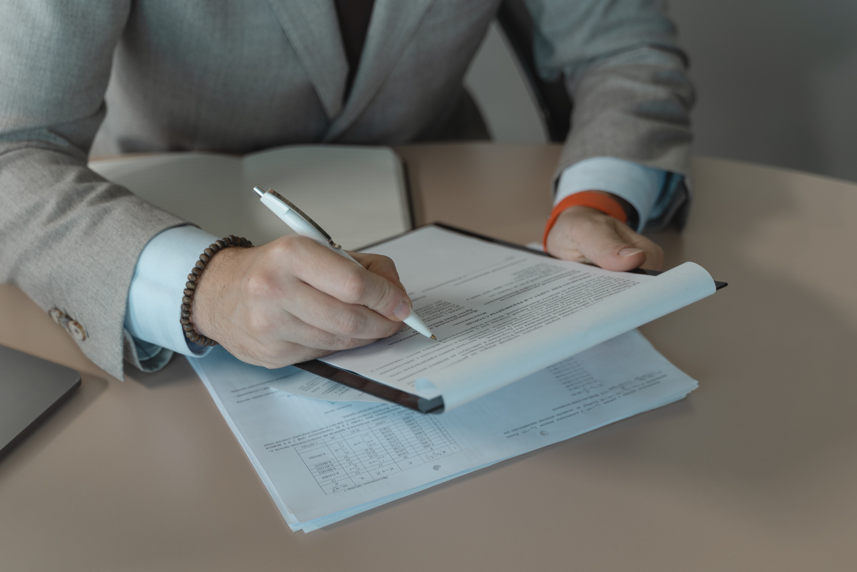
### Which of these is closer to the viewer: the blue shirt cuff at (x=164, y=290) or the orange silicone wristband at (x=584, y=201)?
blue shirt cuff

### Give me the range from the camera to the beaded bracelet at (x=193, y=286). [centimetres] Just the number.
51.2

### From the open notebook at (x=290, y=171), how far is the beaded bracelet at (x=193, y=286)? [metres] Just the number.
0.305

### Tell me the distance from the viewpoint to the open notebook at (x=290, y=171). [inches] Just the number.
31.2

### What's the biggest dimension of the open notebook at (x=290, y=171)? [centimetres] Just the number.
31.0

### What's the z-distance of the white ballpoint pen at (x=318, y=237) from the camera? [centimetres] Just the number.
47.6

